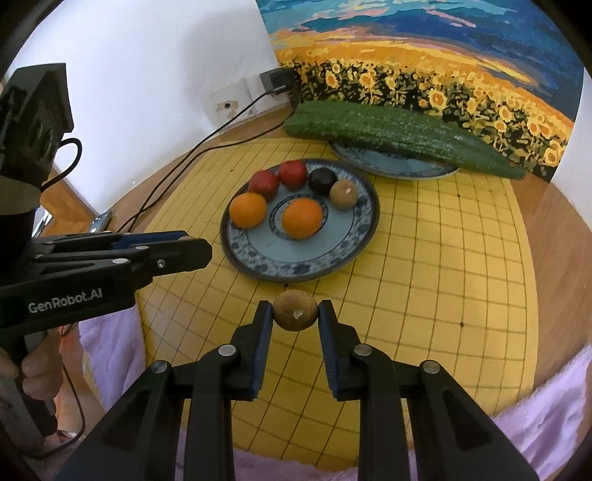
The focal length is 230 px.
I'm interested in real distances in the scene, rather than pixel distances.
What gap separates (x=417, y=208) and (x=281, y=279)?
142 millimetres

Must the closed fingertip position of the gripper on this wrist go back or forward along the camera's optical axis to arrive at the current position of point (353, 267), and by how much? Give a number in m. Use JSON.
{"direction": "forward", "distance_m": 0.046}

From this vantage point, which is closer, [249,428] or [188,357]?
[249,428]

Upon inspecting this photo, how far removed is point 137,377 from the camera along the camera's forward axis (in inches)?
5.54

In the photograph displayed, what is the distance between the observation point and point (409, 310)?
145mm

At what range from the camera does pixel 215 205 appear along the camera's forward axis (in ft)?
0.85

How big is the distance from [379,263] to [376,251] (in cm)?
1.2

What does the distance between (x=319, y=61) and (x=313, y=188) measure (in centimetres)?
25.2

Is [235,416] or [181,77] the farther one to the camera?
[181,77]

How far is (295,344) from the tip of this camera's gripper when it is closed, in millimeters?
39

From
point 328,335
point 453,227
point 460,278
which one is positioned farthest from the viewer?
point 453,227

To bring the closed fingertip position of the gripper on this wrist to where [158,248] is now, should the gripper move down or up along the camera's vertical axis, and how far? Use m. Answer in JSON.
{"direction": "up", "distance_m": 0.036}

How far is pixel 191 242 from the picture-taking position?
126mm

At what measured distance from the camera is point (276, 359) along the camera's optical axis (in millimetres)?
148

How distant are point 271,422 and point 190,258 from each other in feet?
0.40

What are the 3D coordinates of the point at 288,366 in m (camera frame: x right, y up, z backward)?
(-0.006, -0.083, -0.144)

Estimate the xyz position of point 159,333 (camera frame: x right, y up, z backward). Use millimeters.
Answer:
(-131, -82, -178)

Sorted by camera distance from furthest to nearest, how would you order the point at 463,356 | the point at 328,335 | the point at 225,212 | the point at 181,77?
the point at 181,77
the point at 225,212
the point at 463,356
the point at 328,335

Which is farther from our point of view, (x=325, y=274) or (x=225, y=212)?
(x=225, y=212)

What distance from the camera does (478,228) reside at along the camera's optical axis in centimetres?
16.4

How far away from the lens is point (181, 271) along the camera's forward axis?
119mm

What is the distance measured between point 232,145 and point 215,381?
338mm

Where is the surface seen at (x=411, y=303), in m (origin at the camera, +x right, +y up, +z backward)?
(0.084, -0.041, -0.148)

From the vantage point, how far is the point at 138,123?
301 mm

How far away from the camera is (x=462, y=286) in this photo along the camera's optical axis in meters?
0.14

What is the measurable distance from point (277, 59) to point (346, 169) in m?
0.29

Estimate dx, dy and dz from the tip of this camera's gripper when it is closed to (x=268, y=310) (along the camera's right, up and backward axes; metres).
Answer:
(-0.015, 0.006, 0.020)
